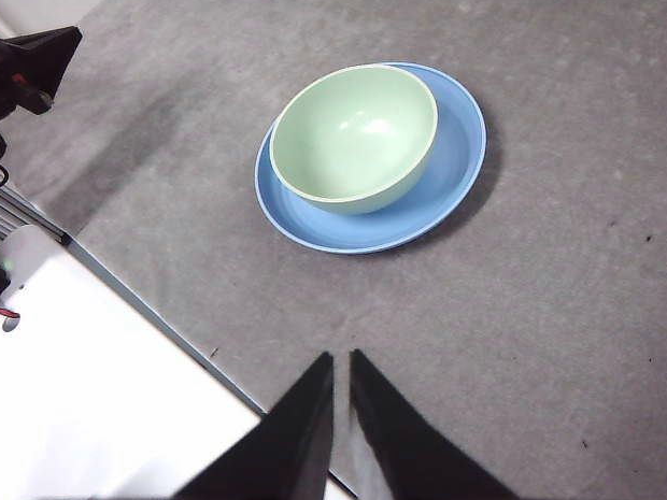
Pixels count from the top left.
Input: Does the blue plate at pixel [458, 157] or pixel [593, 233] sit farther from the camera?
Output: blue plate at pixel [458, 157]
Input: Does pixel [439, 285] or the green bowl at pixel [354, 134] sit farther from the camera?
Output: green bowl at pixel [354, 134]
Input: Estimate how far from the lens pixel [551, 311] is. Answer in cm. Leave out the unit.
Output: 32.7
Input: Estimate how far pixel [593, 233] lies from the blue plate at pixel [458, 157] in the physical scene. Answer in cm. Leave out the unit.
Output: 11.6
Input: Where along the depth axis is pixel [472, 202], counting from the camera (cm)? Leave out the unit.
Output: 38.2
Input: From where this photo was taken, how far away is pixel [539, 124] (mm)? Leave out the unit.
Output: 399
